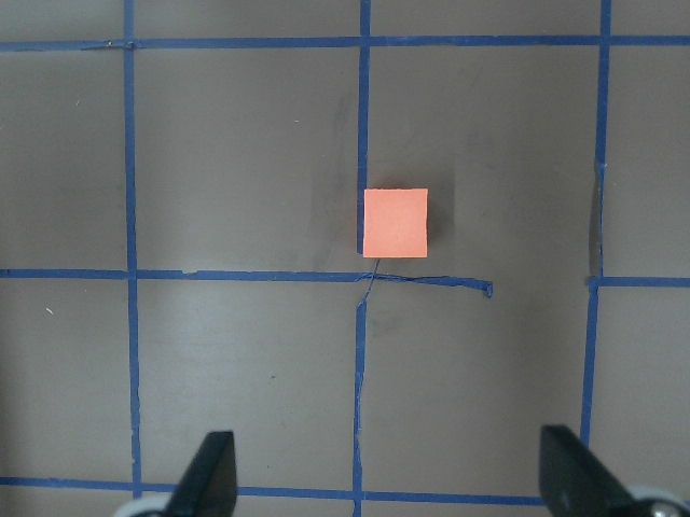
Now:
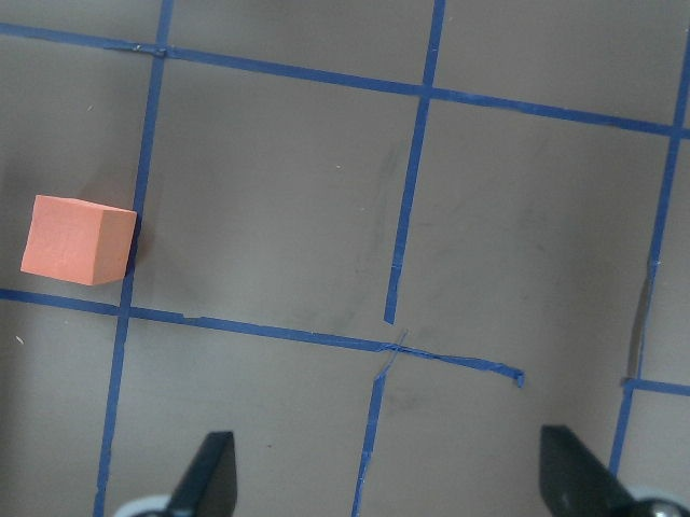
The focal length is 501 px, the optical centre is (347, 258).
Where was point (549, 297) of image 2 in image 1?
[505, 211]
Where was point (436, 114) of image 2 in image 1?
[376, 60]
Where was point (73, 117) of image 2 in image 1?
[66, 113]
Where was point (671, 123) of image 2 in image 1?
[598, 32]
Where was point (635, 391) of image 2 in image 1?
[600, 288]
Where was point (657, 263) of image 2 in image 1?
[603, 166]
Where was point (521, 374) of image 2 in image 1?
[489, 285]
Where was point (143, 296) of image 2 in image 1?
[146, 259]
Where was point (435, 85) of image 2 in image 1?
[372, 34]
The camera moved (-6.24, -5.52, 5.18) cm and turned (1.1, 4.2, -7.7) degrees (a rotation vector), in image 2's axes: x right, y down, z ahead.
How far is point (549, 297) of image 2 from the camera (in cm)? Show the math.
Same point in image 1: (505, 211)
Lens distortion: small
With the camera's turn undone = (505, 211) rotated by (-1.1, -4.2, 7.7) degrees = (469, 240)
Shift in x = 469 - 549 = -80 px
Pixels from centre = 469 - 347 = 122 px
Depth = (focal length * move right - pixels from centre * move ahead) / shift = (501 * (-6.24) - 122 * 5.18) / (-80) = (-3126.24 - 631.96) / (-80) = -3758.2 / (-80) = 47.0 cm
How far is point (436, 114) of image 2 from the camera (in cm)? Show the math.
Same point in image 1: (376, 60)
Lens distortion: small
With the camera's turn undone = (376, 60) rotated by (-1.1, -4.2, 7.7) degrees = (365, 75)
Shift in x = 365 - 436 = -71 px
Pixels from centre = 365 - 347 = 18 px
Depth = (focal length * move right - pixels from centre * move ahead) / shift = (501 * (-6.24) - 18 * 5.18) / (-71) = (-3126.24 - 93.24) / (-71) = -3219.48 / (-71) = 45.3 cm
